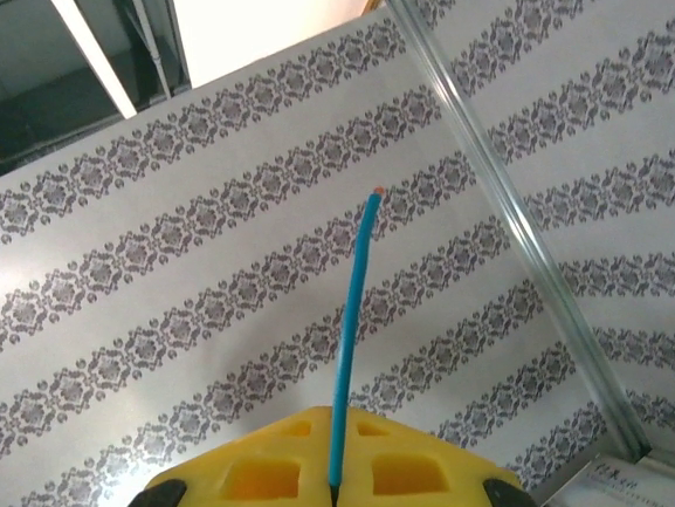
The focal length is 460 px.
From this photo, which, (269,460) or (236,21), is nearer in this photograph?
(269,460)

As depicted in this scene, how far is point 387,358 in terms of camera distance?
30.95 inches

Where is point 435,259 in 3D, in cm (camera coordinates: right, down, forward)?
(17.3, 1.1, 81.8)

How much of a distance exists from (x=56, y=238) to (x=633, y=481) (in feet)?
3.173

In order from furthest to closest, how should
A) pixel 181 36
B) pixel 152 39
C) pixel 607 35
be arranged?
pixel 152 39 → pixel 181 36 → pixel 607 35

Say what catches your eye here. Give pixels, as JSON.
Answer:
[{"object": "thin blue cable", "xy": [353, 323]}]

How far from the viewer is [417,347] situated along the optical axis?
800 mm

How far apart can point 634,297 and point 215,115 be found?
28.31 inches

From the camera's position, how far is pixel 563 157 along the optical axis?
0.703 metres

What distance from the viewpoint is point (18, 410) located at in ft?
2.120

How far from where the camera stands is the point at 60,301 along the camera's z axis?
667 millimetres

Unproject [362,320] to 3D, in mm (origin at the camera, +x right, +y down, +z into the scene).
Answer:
(41, 113, 779)

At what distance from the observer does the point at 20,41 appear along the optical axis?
10.659 feet

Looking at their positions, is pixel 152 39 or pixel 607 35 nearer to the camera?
pixel 607 35

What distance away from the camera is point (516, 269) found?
85.4 cm

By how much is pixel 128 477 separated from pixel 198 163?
49.0 cm

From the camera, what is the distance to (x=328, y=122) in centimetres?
78.3

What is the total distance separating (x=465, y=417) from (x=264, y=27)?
2426 millimetres
